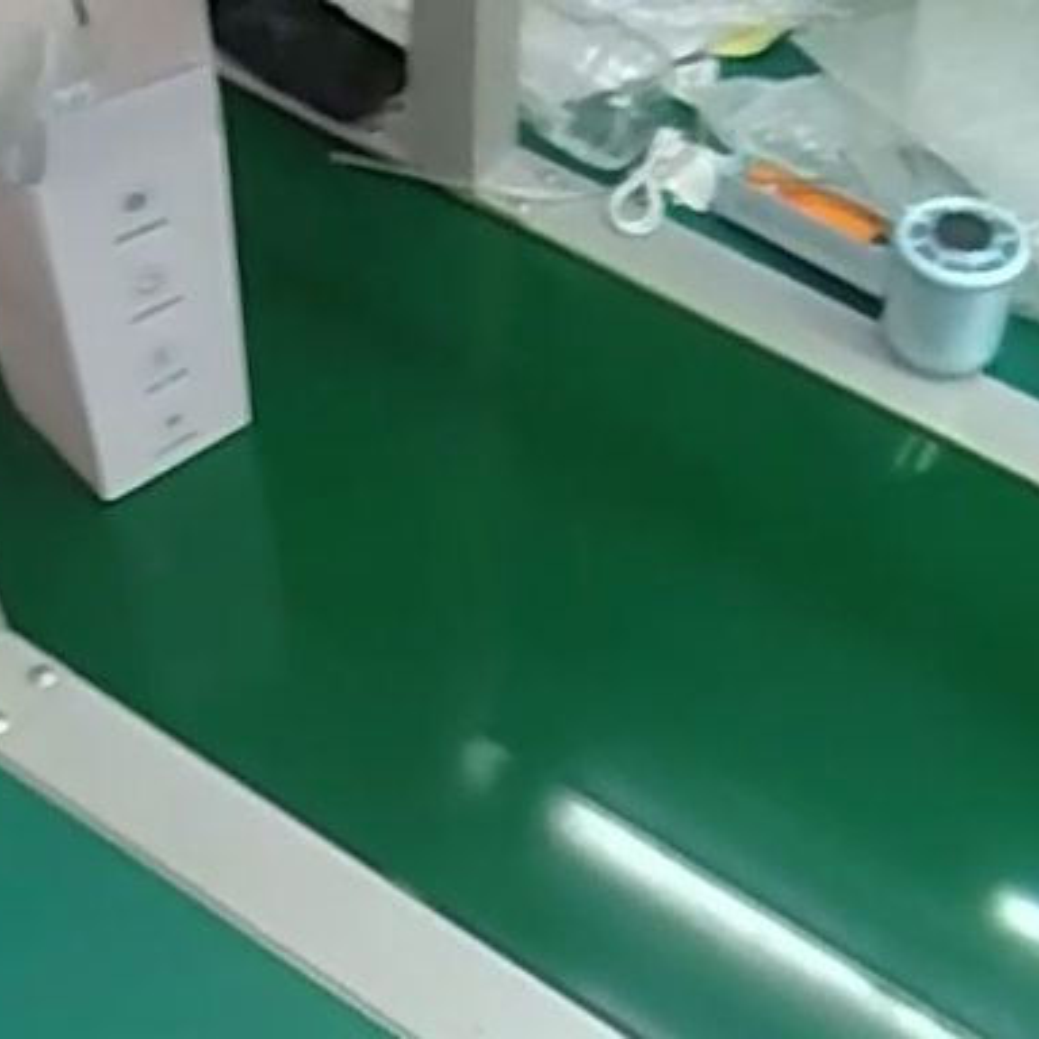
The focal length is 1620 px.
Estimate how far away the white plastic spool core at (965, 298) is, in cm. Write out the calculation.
Endpoints: (953, 196), (953, 379)
Real span ≈ 8.2 cm
Span in the image = 379 - 196 = 183 px
Distance from the camera = focal length × real span / span in the image = 1620 × 8.2 / 183 = 72.6 cm
